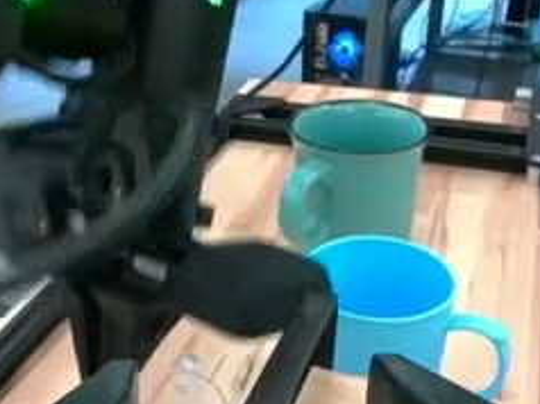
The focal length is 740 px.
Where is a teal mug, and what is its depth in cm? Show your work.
Location: (348, 160)
Endpoints: (293, 168), (415, 186)
Span in pixels = √((415 − 293)² + (186 − 168)²) = 123 px
Physical span ≈ 9.6 cm
Depth = focal length × physical span / span in pixels = 740 × 9.6 / 123 = 57.8 cm
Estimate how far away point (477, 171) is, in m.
0.717
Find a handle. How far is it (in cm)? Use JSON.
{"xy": [475, 323], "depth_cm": 39.4}
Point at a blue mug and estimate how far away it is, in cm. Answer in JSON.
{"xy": [393, 284], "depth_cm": 44.6}
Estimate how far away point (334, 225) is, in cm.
57.9
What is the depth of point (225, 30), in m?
0.300
